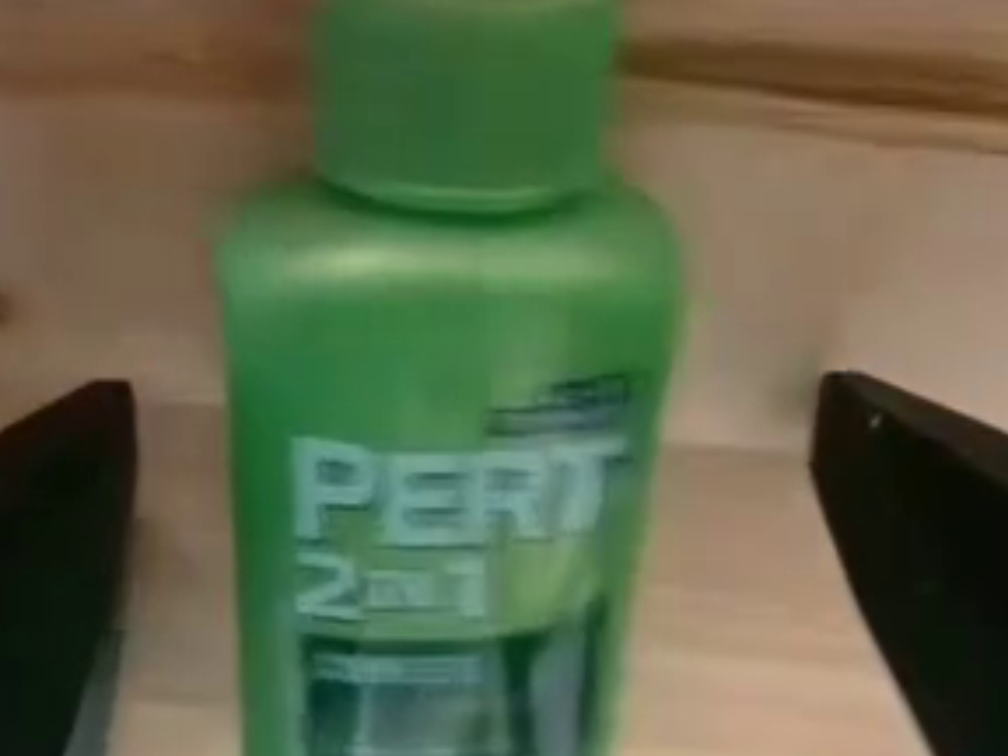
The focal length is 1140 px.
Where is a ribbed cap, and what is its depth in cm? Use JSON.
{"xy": [463, 29], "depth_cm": 8.1}
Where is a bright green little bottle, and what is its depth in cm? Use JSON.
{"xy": [449, 281], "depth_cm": 8.1}
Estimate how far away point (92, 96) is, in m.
0.10
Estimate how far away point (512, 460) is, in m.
0.08
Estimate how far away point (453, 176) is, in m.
0.08
